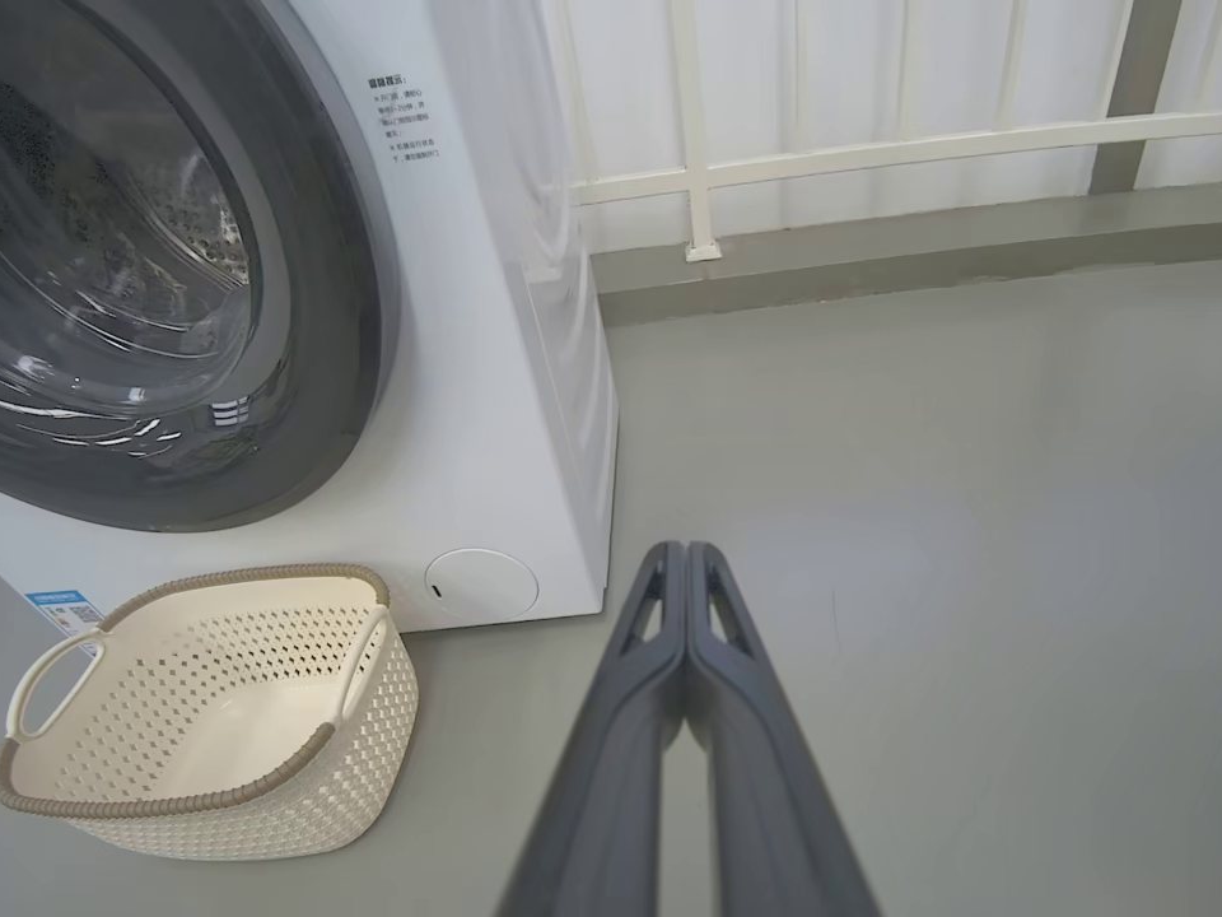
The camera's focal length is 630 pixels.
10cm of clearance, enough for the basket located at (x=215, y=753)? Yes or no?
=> No.
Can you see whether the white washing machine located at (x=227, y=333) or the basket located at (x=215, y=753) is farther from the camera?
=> The basket.
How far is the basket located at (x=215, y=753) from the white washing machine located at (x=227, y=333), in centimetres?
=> 39.2cm.
